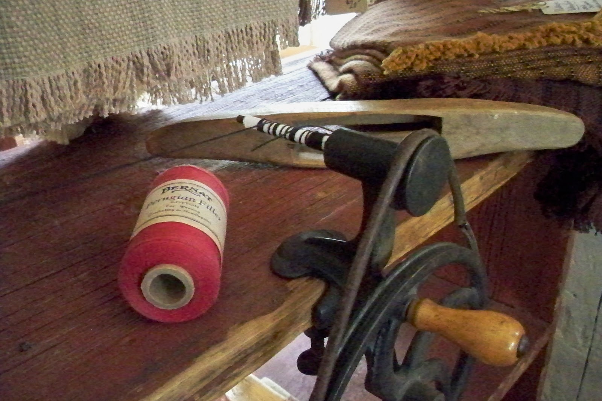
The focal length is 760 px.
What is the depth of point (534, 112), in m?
0.81
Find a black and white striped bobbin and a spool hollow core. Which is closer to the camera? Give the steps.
Black and white striped bobbin: at (286, 131), depth ≈ 67.7 cm
Spool hollow core: at (168, 286), depth ≈ 60.8 cm
Depths: 60.8 < 67.7
Closer: spool hollow core
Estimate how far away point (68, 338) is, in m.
0.60
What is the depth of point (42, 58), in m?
0.68
